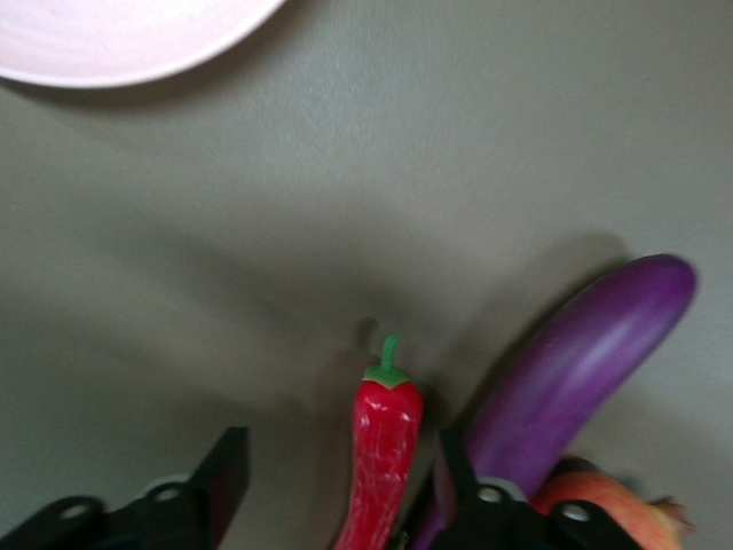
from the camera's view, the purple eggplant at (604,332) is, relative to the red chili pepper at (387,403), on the right.
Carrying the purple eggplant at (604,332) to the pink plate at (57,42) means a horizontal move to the left in the frame.
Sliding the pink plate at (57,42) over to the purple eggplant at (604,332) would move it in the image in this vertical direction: down.
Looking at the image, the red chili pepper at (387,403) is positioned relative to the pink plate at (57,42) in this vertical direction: down.
